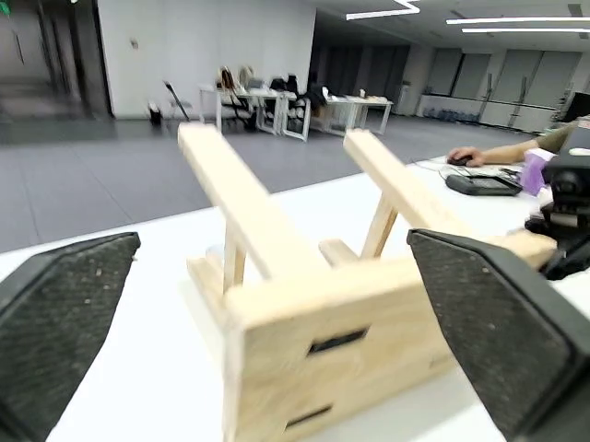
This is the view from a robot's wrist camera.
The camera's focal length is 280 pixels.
<question>What depth would a depth sensor at the camera report for the point at 462,298? Tell me briefly.</question>
<answer>The point at 462,298 sits 7.4 cm from the camera.</answer>
<question>Is the point at 568,157 in front of the point at 507,418, as seen from the camera?</question>
<answer>nope</answer>
<question>Quick one: depth of the point at 27,311? Answer in a sentence.</question>
<answer>The distance from the camera to the point at 27,311 comes out to 6.1 cm.</answer>
<question>what depth is the point at 110,313 at
Answer in a sentence.</question>
<answer>The range from the camera to the point at 110,313 is 8.6 cm.</answer>
